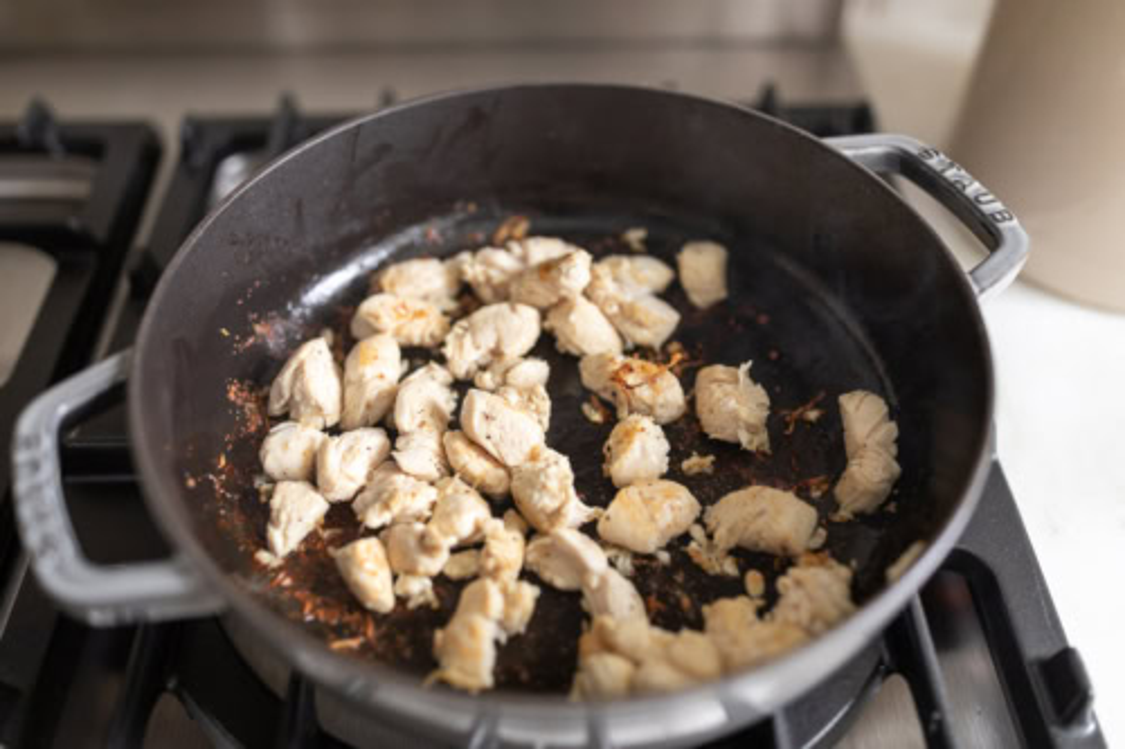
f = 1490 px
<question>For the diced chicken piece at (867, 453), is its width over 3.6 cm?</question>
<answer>no</answer>
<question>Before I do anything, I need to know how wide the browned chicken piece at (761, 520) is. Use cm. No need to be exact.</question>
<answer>2 cm</answer>
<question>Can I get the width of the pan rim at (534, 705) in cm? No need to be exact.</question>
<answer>24 cm</answer>
